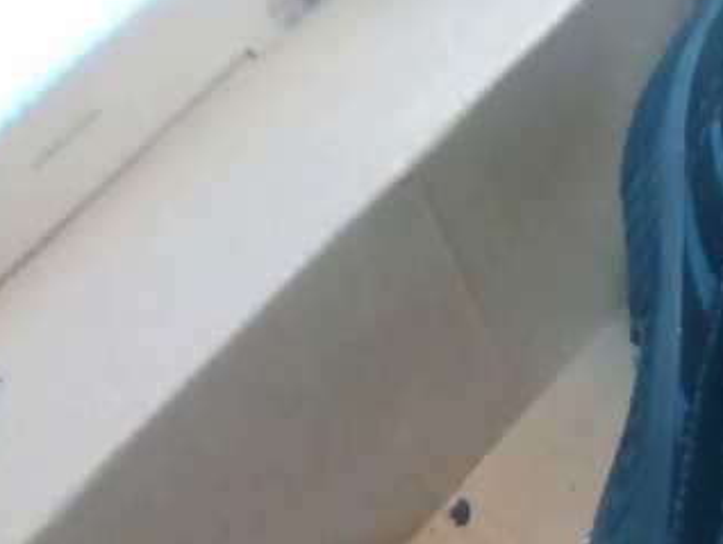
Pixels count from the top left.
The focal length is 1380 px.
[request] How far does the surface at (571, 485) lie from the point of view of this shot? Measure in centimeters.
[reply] 38.6 cm
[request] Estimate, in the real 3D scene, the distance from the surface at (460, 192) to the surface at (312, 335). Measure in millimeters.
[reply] 57 mm
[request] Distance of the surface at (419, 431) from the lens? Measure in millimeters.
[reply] 373 mm
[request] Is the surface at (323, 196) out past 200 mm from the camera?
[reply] yep
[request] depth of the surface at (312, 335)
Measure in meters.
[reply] 0.331 m
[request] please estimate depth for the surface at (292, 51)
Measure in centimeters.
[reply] 47.9 cm
